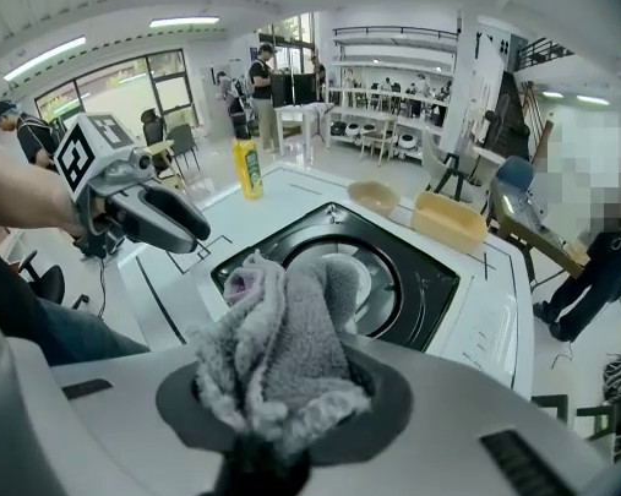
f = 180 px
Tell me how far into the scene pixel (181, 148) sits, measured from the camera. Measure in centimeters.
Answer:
The camera is 219.4 centimeters from pixel (181, 148).
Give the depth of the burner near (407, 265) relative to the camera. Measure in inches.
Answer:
Somewhere near 8.4 inches.
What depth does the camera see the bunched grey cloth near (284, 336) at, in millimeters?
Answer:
The bunched grey cloth near (284, 336) sits about 70 millimeters away.
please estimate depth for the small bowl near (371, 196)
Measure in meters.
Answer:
It's roughly 0.438 meters from the lens.
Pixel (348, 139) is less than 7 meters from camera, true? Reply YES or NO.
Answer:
YES
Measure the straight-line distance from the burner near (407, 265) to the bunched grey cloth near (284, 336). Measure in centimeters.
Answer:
Roughly 19.2 centimeters.
